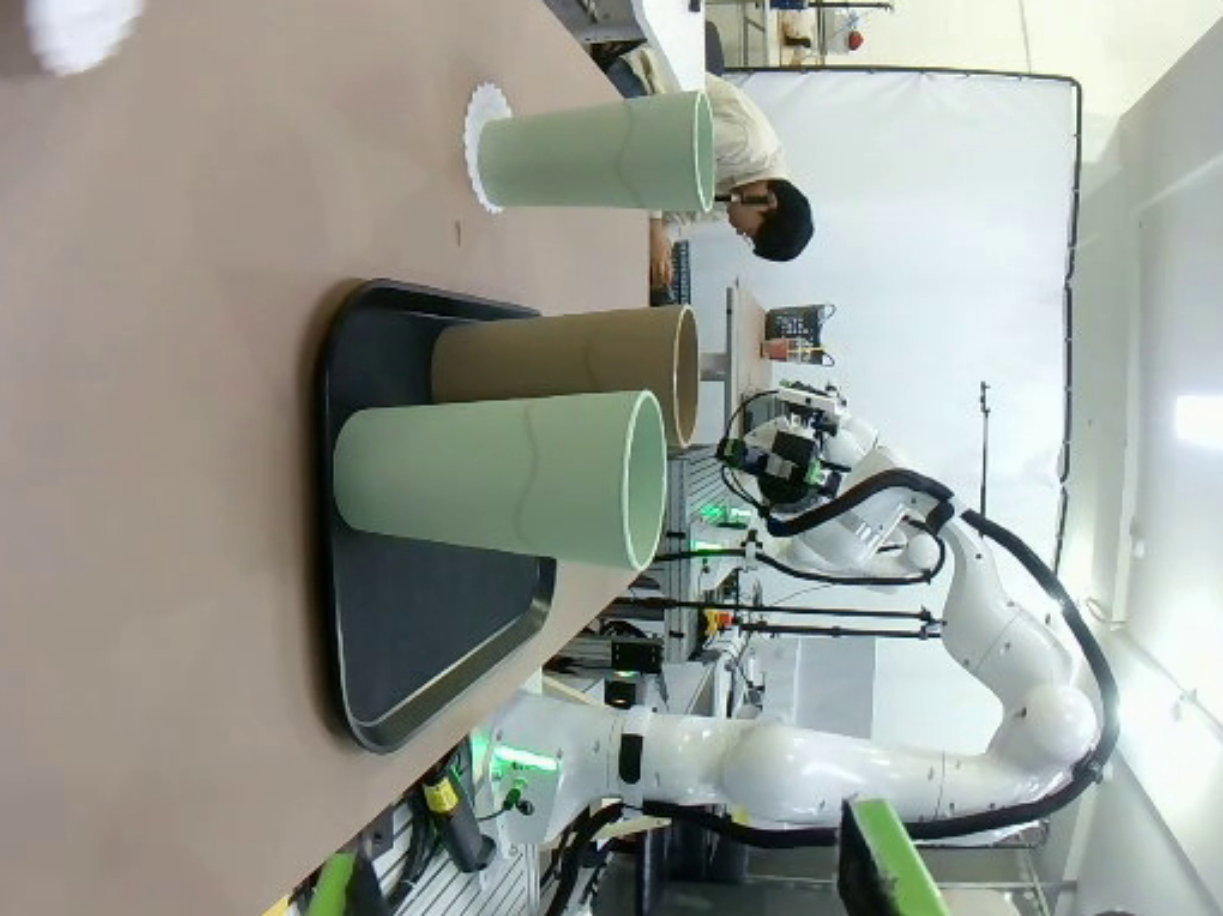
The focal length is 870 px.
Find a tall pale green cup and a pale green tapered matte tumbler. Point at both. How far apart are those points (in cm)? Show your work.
Tall pale green cup: pixel (622, 154), depth ≈ 53.5 cm
Pale green tapered matte tumbler: pixel (557, 478), depth ≈ 37.1 cm
Gap in the image plane ≈ 22.1 cm
Depth gap = 53.5 - 37.1 = 16.4 cm
Distance = sqrt(gap in the image plane^2 + depth gap^2) = sqrt(22.1^2 + 16.4^2) = 27.5 cm
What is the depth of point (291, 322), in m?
0.379
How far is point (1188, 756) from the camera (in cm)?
285.9
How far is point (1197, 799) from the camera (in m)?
2.730
